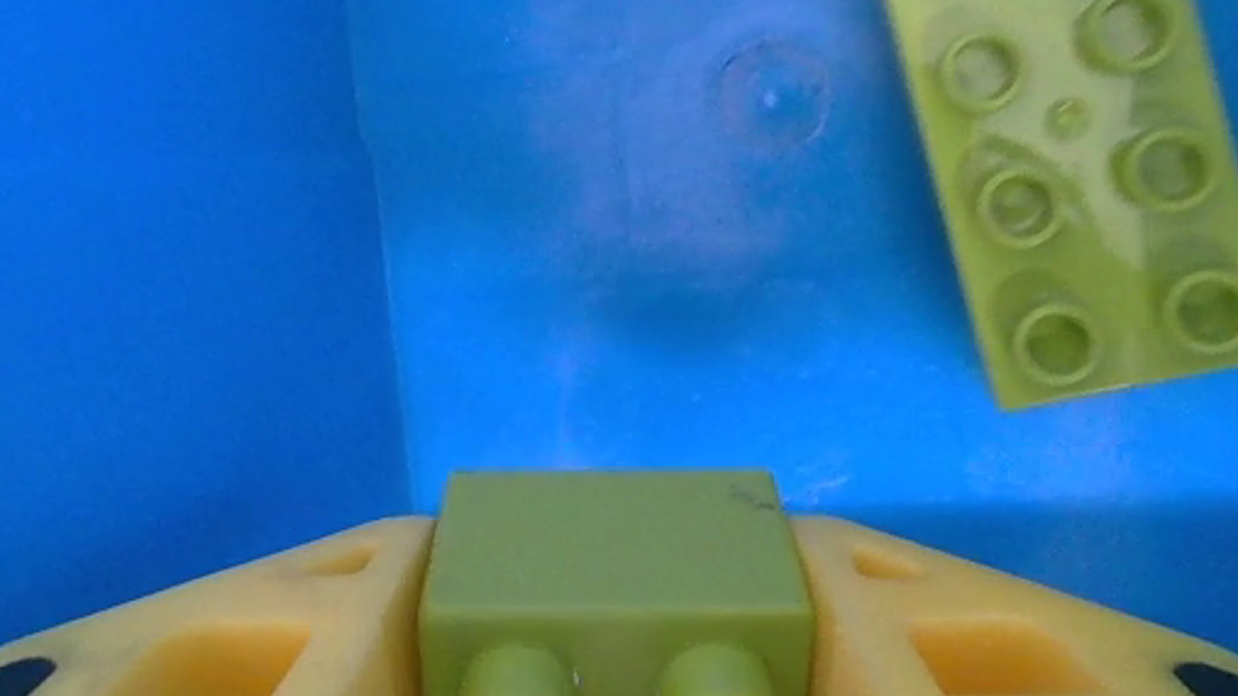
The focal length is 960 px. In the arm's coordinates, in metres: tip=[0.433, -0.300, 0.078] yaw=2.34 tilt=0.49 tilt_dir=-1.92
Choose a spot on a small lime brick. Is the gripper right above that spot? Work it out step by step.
Small lime brick: at (609, 597)
Spot straight below the gripper: (608, 569)
Gap right in the picture ≈ 0.004 m
Gap up in the picture ≈ 0.006 m, after correcting for the viewing angle (in raw pixels, the point is below the landing spot)
Picture right, in the arm's axes = (cos(yaw), sin(yaw)) = (cos(2.34), sin(2.34)) = (-0.696, 0.718)
Picture up, in the arm's axes = (-sin(yaw), cos(yaw)) = (-0.718, -0.696)
Move = gap right · picture right + gap up · picture up = 0.004 · (-0.696, 0.718) + 0.006 · (-0.718, -0.696) = (-0.007, -0.001) m
New position = tip + move = (0.433, -0.300) + (-0.007, -0.001) = (0.426, -0.301) m
Length of the move = √((-0.007)² + (-0.001)²) = 0.007 m
Lined up (within 0.02 m)? 0.007 < 0.02, so yes
